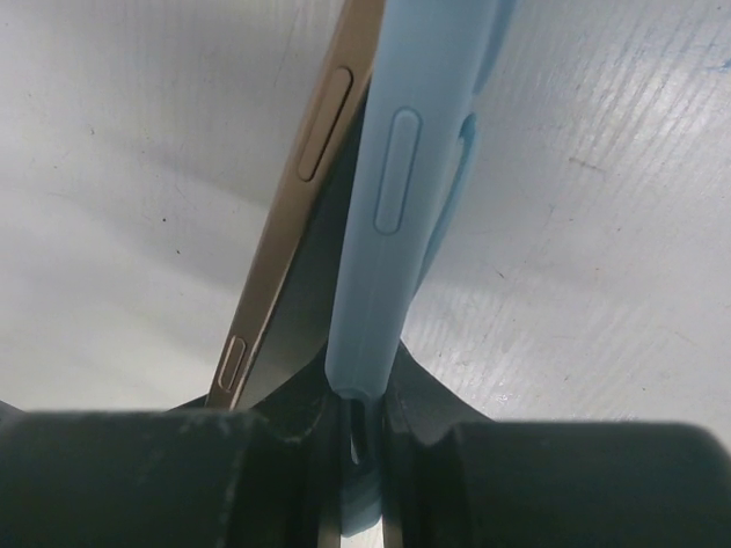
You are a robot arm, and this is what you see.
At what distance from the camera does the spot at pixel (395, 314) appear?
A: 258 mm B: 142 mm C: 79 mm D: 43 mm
C
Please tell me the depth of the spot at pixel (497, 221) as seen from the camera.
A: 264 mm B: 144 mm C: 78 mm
B
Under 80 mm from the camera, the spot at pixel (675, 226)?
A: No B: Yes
A
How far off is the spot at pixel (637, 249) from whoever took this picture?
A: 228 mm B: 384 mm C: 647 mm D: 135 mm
D
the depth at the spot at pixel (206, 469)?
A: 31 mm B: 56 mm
A
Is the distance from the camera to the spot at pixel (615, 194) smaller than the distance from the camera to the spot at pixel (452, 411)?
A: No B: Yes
A
